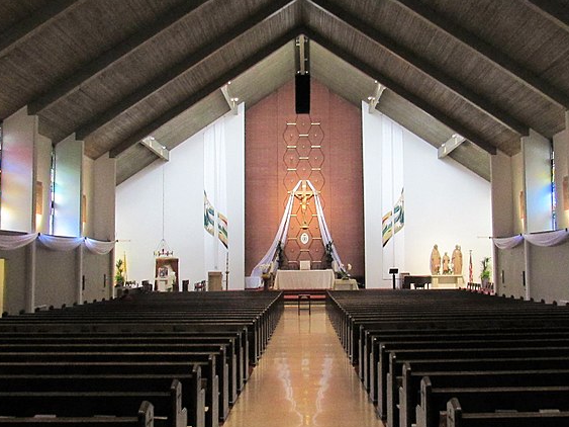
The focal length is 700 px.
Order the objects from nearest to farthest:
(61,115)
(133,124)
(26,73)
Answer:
(26,73)
(61,115)
(133,124)

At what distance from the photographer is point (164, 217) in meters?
23.6

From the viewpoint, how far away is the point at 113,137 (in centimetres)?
1788

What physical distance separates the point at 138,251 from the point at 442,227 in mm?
10077

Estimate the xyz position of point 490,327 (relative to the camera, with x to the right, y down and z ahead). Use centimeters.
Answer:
(212, 117, 720)

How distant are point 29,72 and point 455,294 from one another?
9.96m

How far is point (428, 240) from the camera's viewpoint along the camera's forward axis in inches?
915

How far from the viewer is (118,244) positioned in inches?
919

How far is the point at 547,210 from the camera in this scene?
52.7ft

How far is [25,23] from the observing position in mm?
10345

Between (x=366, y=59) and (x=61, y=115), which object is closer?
(x=61, y=115)

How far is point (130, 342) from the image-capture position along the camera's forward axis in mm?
6163

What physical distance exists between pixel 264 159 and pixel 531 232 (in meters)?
11.1

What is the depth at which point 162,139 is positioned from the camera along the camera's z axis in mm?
21984

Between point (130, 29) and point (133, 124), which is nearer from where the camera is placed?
point (130, 29)

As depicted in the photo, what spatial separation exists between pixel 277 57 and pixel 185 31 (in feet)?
24.0

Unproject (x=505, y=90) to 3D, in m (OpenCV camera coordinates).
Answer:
(4.62, -2.56, 14.51)

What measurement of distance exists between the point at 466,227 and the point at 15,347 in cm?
1898

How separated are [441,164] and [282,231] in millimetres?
5781

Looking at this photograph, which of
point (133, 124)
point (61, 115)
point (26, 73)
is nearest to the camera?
point (26, 73)

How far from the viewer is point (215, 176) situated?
24099 mm

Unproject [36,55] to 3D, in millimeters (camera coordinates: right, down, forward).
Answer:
(-4114, -2630, 11722)

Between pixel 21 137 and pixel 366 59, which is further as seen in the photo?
pixel 366 59
